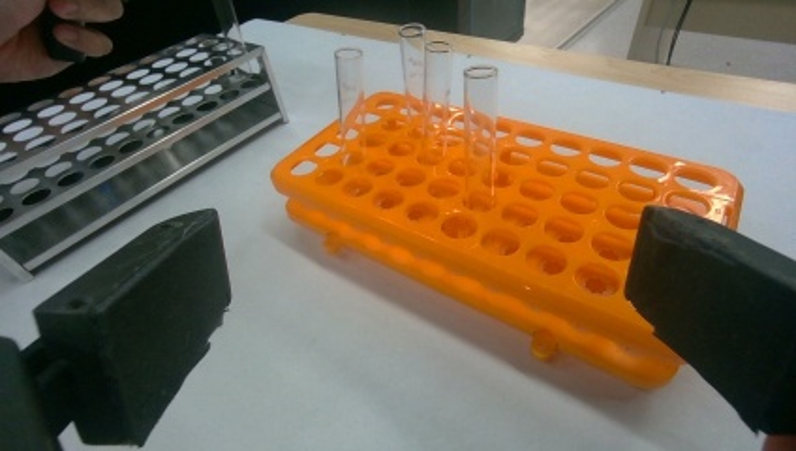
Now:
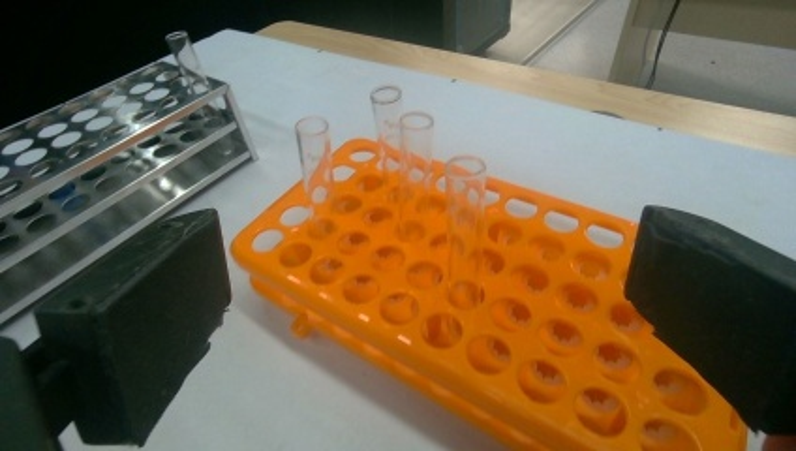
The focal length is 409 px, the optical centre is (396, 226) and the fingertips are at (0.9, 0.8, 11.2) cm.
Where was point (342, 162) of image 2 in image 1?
[370, 110]
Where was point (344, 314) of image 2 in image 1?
[373, 218]
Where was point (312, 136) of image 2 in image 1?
[348, 60]
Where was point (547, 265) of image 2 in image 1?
[552, 180]
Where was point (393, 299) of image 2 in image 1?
[416, 207]
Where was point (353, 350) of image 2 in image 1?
[381, 261]
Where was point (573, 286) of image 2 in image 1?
[574, 195]
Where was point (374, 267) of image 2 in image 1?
[398, 185]
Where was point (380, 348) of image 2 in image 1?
[406, 247]
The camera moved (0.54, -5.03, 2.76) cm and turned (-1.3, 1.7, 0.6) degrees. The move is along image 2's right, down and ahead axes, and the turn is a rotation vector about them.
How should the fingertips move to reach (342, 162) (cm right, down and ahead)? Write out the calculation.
In image 1: (370, 110)
Lens distortion: small
With the camera's turn undone = (370, 110) rotated by (1.3, -1.7, -0.6) degrees = (356, 100)
Shift in y = 100 - 162 = -62 px
Pixels from centre = 100 - 226 = -126 px
Depth = (focal length * move down - pixels from centre * move ahead) / shift = (409 * (-5.03) - (-126) * 2.76) / (-62) = (-2057.27 - (-347.76)) / (-62) = -1709.51 / (-62) = 27.6 cm
Right of the camera = (x - centre x) * depth / focal length = (342 - 396) * 27.6 / 409 = -3.6 cm
Down from the camera = (y - centre y) * depth / focal length = (162 - 226) * 27.6 / 409 = -4.3 cm
From the fingertips = (right, down, depth) - fingertips = (-3.6, -4.3, 27.6) - (0.9, 0.8, 11.2) = (-4.5, -5.1, 16.4) cm
Would the fingertips close on that exact spot? no
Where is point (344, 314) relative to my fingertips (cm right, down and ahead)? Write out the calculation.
In image 1: (373, 218)
Lens distortion: small
With the camera's turn undone = (373, 218) rotated by (1.3, -1.7, -0.6) degrees = (361, 209)
Shift in y = 209 - 314 = -105 px
Pixels from centre = 209 - 226 = -17 px
Depth = (focal length * move down - pixels from centre * move ahead) / shift = (409 * (-5.03) - (-17) * 2.76) / (-105) = (-2057.27 - (-46.92)) / (-105) = -2010.35 / (-105) = 19.1 cm
Right of the camera = (x - centre x) * depth / focal length = (344 - 396) * 19.1 / 409 = -2.4 cm
Down from the camera = (y - centre y) * depth / focal length = (314 - 226) * 19.1 / 409 = 4.1 cm
From the fingertips = (right, down, depth) - fingertips = (-2.4, 4.1, 19.1) - (0.9, 0.8, 11.2) = (-3.3, 3.3, 7.9) cm
Would the fingertips close on that exact spot? no
